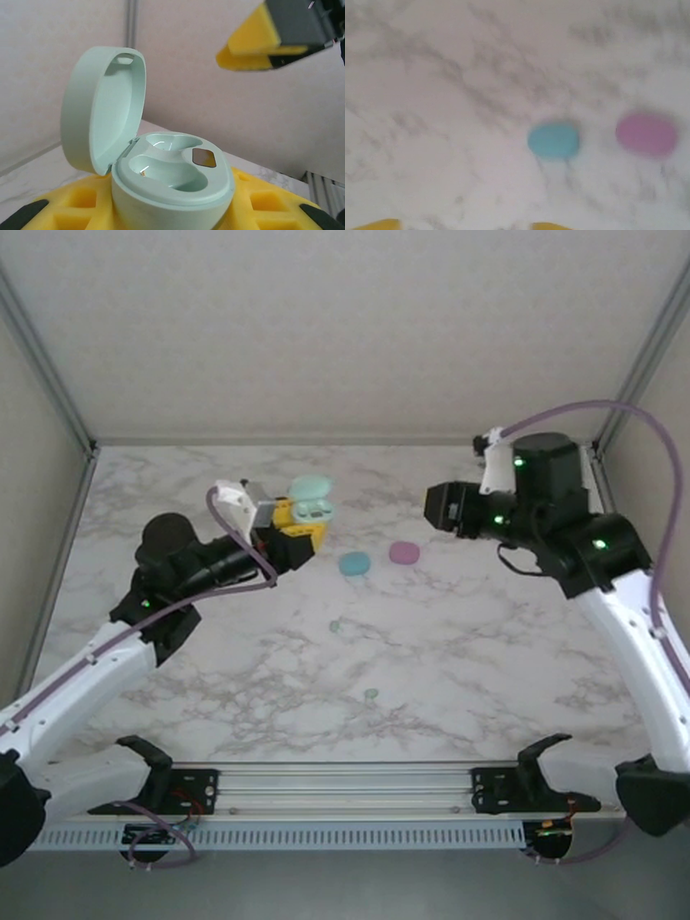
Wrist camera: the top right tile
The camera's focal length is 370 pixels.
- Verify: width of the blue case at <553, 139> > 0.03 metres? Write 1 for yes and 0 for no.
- 1
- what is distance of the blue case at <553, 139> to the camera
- Approximately 0.430 metres.
